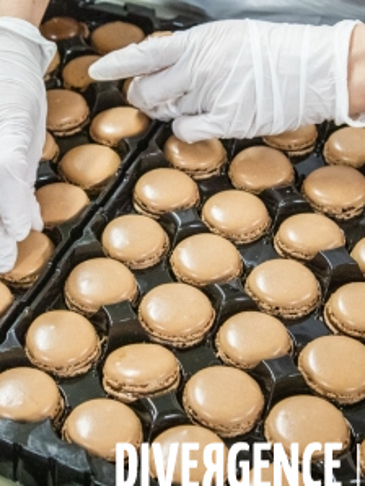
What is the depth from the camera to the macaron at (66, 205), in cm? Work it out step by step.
Opposite edges: (40, 210), (89, 197)
Actual span across the view ≈ 3.2 cm
Span in the image = √((89 − 40)² + (210 − 197)²) = 51 px
Focal length ≈ 1190 px
Depth = focal length × actual span ÷ span in the image = 1190 × 3.2 ÷ 51 = 74.7 cm
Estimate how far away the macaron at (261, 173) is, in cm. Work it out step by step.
Opposite edges: (228, 170), (293, 170)
Actual span across the view ≈ 4.3 cm
Span in the image = 293 − 228 = 65 px
Depth = focal length × actual span ÷ span in the image = 1190 × 4.3 ÷ 65 = 78.7 cm
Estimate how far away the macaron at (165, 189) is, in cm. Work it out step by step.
Opposite edges: (132, 192), (199, 192)
Actual span across the view ≈ 4.3 cm
Span in the image = 199 − 132 = 67 px
Depth = focal length × actual span ÷ span in the image = 1190 × 4.3 ÷ 67 = 76.4 cm
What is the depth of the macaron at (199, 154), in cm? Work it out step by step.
Opposite edges: (164, 154), (227, 160)
Actual span across the view ≈ 4.2 cm
Span in the image = √((227 − 164)² + (160 − 154)²) = 63 px
Depth = focal length × actual span ÷ span in the image = 1190 × 4.2 ÷ 63 = 79.3 cm
